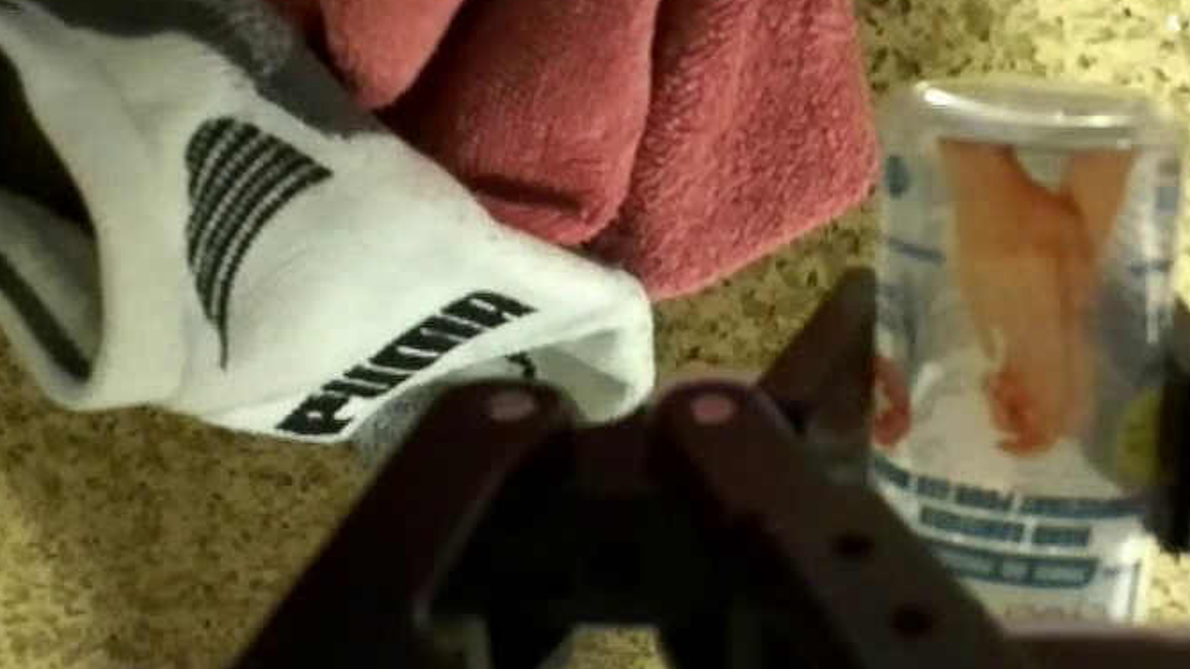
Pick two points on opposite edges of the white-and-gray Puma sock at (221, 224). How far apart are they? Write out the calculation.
Actual size ~ 6.1 cm
Endpoints: (68, 408), (338, 85)
Size in the image = sqrt((338 - 68)**2 + (408 - 85)**2) = 421 px
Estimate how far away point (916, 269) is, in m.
0.133
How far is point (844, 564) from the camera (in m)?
0.095
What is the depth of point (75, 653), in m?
0.339
